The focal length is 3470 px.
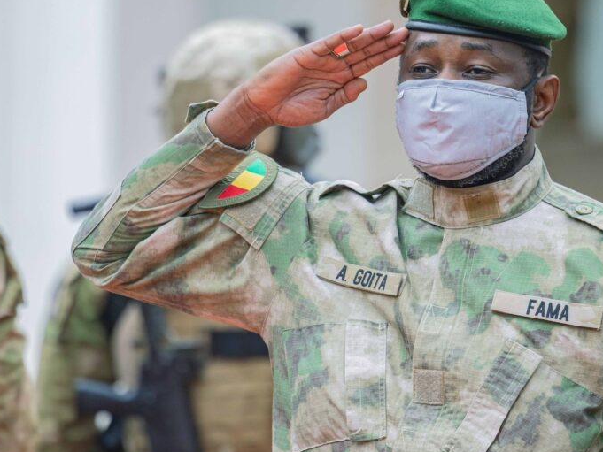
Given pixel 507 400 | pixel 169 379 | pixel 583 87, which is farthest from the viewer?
pixel 583 87

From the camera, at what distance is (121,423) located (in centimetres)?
1198

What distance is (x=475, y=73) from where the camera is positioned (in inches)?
260

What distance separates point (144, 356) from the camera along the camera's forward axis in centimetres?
1124

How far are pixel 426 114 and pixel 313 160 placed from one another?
15.6 feet

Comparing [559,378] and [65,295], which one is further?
[65,295]

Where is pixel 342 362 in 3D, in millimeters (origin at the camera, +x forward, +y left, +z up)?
(6641, -78, -261)

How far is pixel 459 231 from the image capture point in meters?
6.76

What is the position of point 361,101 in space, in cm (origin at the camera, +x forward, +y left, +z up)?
(2186, -38, 79)

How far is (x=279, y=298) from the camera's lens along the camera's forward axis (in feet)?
22.6

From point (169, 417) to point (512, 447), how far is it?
4719 mm

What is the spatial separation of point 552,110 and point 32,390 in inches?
106

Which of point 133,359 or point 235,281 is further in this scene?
point 133,359

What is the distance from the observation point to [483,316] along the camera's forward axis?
259 inches

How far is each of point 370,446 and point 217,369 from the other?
4575 millimetres

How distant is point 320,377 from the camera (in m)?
6.65

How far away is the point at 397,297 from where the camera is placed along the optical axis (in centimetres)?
673

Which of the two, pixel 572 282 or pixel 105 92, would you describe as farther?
pixel 105 92

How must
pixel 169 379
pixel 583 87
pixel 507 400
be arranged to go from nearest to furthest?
pixel 507 400 → pixel 169 379 → pixel 583 87

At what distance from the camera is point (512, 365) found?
647 cm

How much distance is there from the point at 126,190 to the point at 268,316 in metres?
0.41

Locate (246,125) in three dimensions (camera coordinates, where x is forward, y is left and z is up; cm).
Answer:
(670, 11, 19)

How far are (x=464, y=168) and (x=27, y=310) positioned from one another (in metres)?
13.4
